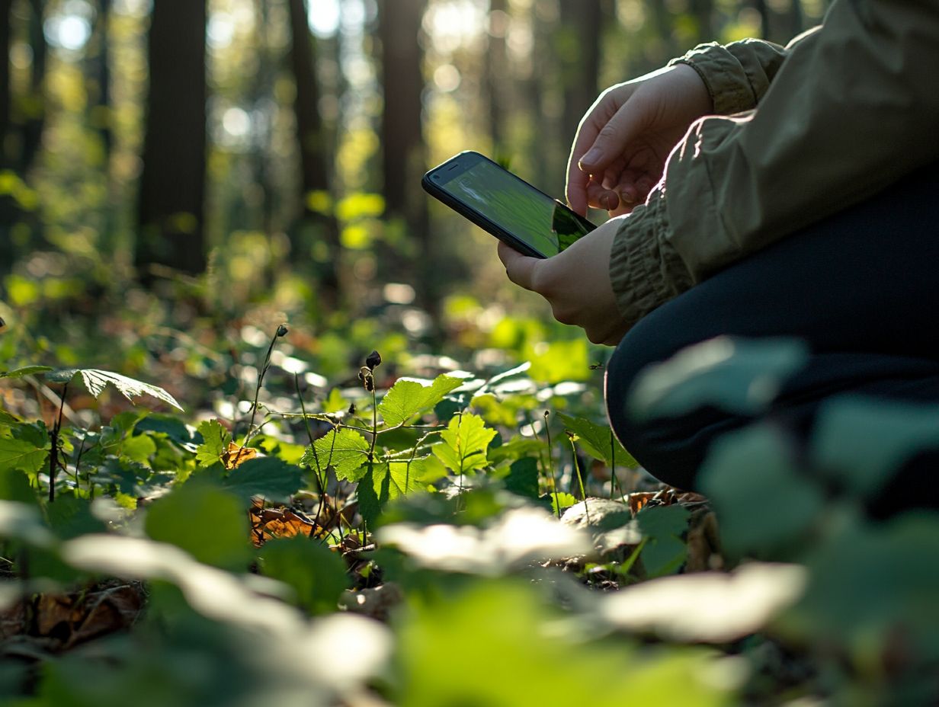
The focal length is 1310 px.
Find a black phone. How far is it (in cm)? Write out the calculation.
Pixel: (505, 205)
Opposite edges: (432, 169), (575, 241)
Span in pixels = sqrt((575 - 432)^2 + (241 - 169)^2) = 160 px
Real span ≈ 13.9 cm
Depth = focal length * real span / span in pixels = 1310 * 13.9 / 160 = 113.8 cm
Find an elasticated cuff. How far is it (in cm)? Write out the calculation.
Pixel: (645, 261)
Opposite edges: (640, 318), (654, 190)
Span in pixels = sqrt((654 - 640)^2 + (318 - 190)^2) = 129 px
Real span ≈ 9.5 cm
Depth = focal length * real span / span in pixels = 1310 * 9.5 / 129 = 96.5 cm
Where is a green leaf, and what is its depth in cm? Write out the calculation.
Pixel: (716, 378)
Opposite edges: (630, 398), (806, 355)
Span in pixels = sqrt((806 - 630)^2 + (398 - 355)^2) = 181 px
Real span ≈ 8.5 cm
Depth = focal length * real span / span in pixels = 1310 * 8.5 / 181 = 61.5 cm
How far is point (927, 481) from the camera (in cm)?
83.3
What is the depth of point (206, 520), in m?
0.697
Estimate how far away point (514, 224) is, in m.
1.120
